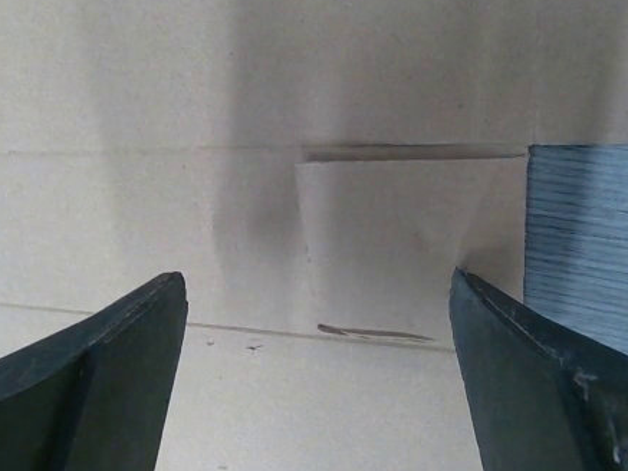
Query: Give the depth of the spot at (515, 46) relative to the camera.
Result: approximately 4.8 in
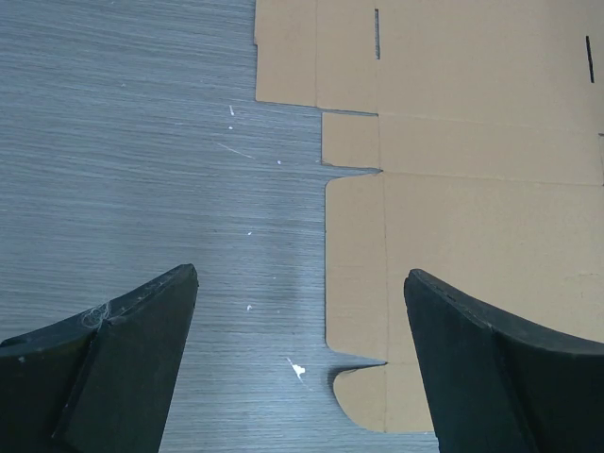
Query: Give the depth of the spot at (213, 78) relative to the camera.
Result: approximately 13.9 in
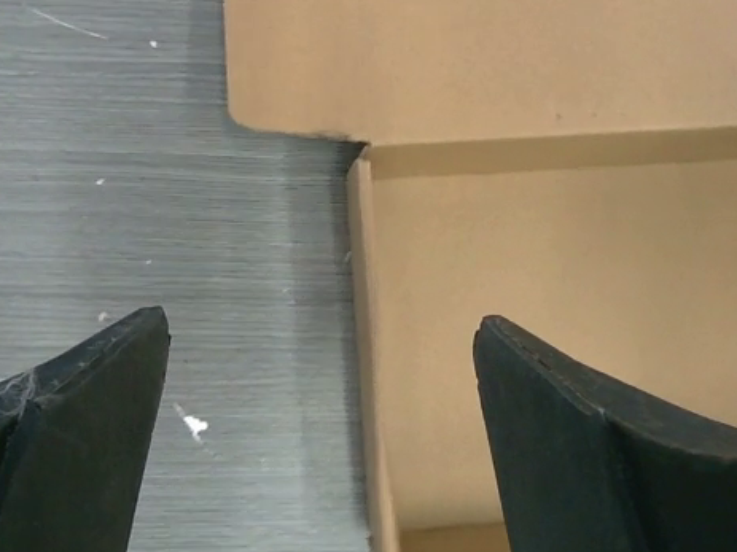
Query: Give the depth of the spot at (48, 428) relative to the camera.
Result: approximately 3.4 in
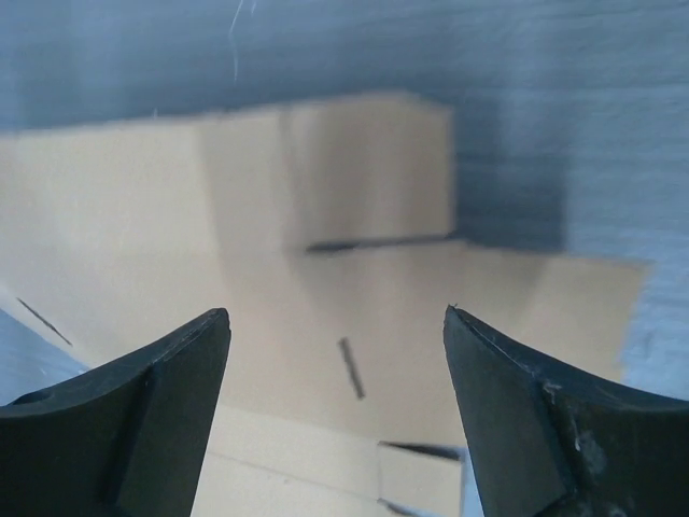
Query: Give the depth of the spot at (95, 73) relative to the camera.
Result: approximately 13.2 in
